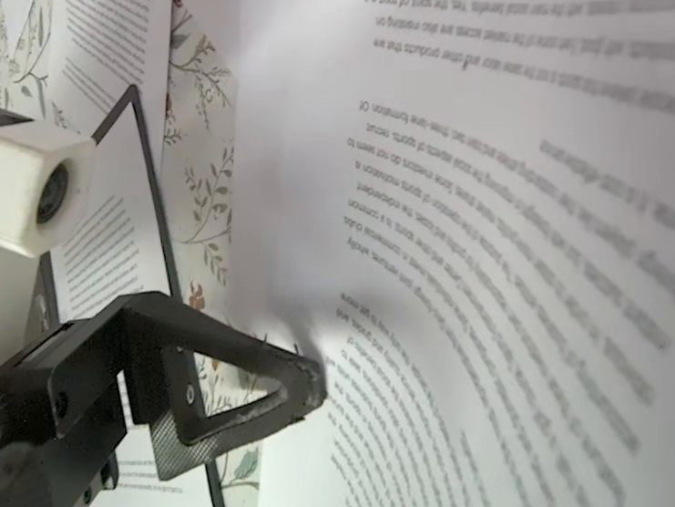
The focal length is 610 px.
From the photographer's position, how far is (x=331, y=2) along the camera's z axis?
0.20 metres

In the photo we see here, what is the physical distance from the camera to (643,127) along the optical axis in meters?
0.13

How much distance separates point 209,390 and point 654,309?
22.2 cm

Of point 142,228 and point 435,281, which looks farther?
point 142,228

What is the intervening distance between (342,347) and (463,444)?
5.3 cm

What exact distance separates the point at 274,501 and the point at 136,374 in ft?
0.26

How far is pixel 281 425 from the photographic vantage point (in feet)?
0.79

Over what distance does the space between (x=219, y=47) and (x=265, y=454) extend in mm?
165

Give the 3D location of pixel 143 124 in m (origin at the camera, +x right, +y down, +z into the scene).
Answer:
(-0.108, -0.068, 0.327)

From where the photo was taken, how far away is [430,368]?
0.19 metres

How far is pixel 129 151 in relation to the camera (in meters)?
0.34

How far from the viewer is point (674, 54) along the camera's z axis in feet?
0.41

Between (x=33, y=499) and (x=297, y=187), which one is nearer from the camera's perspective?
(x=33, y=499)

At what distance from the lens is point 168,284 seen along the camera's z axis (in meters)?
0.33

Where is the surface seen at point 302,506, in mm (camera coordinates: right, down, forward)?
(-15, 90, 260)

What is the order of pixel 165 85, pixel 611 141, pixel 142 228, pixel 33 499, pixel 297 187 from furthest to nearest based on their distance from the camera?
pixel 142 228 → pixel 165 85 → pixel 297 187 → pixel 611 141 → pixel 33 499

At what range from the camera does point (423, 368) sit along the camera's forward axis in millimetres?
196

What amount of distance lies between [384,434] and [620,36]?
137 millimetres

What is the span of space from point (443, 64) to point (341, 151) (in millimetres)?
51

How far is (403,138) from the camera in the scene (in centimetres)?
18.4

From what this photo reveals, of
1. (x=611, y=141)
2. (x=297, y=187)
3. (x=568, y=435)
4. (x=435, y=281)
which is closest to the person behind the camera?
(x=611, y=141)

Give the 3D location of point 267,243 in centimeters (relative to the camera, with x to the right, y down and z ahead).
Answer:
(-2.9, -0.5, 25.1)

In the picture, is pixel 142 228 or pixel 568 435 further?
pixel 142 228
